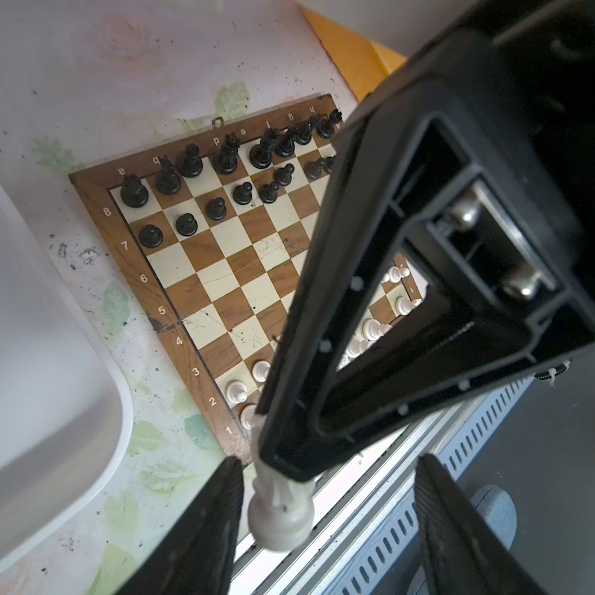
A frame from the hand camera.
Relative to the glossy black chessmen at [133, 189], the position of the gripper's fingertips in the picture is lower.
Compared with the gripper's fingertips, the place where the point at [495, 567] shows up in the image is lower.
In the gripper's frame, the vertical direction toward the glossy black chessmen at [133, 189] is up.
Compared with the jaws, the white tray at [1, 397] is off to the left.
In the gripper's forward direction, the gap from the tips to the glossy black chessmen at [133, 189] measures 18.6 cm.
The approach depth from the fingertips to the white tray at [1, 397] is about 10.4 cm.
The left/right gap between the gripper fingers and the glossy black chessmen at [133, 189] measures 14.0 cm left.
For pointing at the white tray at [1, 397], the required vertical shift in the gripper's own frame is down.
